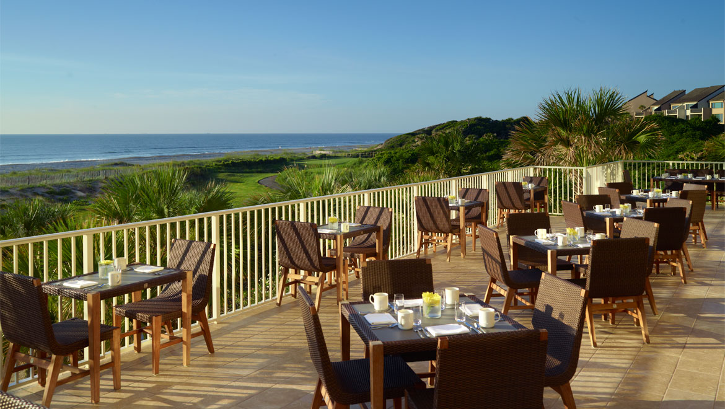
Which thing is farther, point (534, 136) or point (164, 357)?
point (534, 136)

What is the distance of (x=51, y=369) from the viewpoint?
11.7 ft

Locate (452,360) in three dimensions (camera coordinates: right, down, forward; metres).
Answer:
(0.36, 0.63, 2.34)

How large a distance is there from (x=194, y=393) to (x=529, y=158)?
13965mm

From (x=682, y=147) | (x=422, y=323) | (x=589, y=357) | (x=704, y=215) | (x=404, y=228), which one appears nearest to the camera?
(x=422, y=323)

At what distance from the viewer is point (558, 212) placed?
1299cm

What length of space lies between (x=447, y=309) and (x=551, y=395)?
99 cm

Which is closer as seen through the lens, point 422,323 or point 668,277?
point 422,323

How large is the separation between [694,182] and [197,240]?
11442 millimetres

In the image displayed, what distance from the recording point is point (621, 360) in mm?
4406

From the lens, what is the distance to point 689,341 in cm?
481

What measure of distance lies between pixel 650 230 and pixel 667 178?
819 centimetres

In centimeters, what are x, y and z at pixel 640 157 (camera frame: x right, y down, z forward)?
(783, -133, 1650)

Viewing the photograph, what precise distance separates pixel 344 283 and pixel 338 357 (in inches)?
80.2

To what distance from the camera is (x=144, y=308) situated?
4.29m

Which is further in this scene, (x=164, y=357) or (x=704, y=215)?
(x=704, y=215)

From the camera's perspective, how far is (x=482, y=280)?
7168mm

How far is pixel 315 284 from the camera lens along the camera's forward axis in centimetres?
607

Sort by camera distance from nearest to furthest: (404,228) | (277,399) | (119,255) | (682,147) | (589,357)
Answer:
(277,399) → (589,357) → (119,255) → (404,228) → (682,147)

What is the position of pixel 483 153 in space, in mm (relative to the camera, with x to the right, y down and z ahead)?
(3966, -1682, 19281)

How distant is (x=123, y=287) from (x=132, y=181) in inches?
231

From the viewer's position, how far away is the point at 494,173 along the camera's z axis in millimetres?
11789

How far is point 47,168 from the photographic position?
50562 mm
